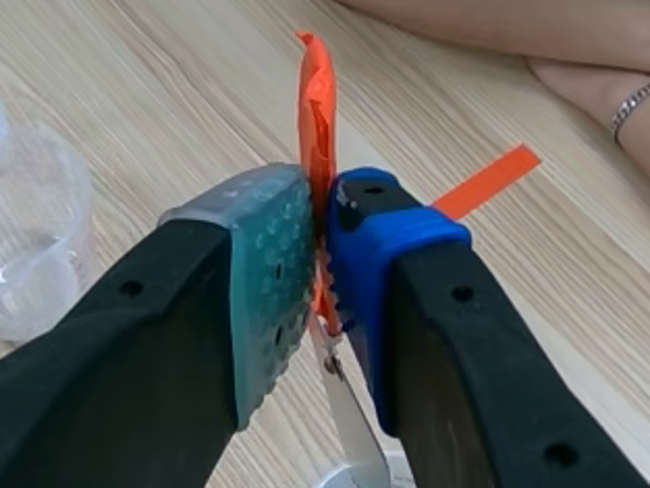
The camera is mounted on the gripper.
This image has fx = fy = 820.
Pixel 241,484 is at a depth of 17.1 inches.
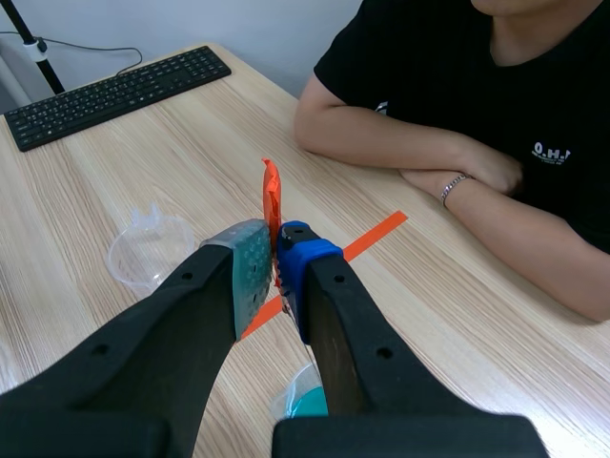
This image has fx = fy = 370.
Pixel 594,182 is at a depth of 16.4 inches.
